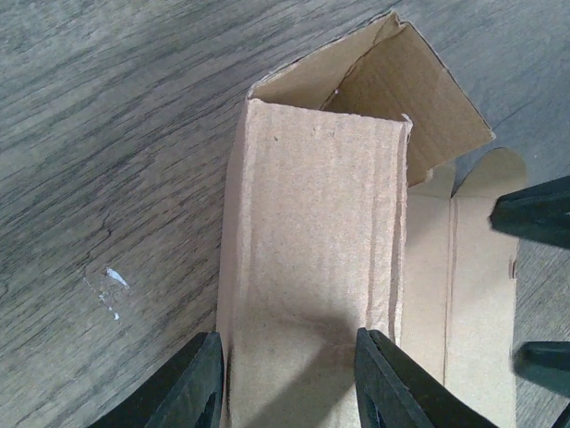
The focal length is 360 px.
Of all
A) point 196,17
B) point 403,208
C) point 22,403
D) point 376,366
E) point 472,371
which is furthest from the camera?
point 472,371

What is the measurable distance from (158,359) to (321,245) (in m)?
0.116

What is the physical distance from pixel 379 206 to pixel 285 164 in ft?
0.092

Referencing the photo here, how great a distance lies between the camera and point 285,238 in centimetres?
9.3

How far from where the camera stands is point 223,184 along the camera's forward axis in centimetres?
18.2

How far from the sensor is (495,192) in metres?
0.241

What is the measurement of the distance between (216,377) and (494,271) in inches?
8.60

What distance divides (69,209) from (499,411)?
28.2 cm

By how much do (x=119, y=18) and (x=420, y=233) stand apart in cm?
19.8

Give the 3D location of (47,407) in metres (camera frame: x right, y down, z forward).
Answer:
(-0.101, 0.082, 0.152)

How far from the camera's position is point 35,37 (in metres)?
0.159

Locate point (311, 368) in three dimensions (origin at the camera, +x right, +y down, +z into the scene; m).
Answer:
(0.007, 0.040, 0.092)

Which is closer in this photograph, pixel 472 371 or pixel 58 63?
pixel 58 63

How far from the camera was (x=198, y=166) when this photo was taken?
17.9 centimetres

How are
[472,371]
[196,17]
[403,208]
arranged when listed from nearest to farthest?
[403,208], [196,17], [472,371]

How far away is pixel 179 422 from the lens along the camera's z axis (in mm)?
61

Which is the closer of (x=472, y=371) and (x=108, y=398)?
(x=108, y=398)

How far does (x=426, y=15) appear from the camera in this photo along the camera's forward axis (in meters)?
0.232

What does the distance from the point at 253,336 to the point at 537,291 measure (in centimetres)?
24.8

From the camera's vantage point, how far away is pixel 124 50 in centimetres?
17.1

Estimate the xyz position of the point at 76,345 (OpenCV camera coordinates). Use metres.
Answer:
(-0.092, 0.057, 0.157)

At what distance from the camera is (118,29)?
0.559ft

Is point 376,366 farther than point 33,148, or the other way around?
point 33,148
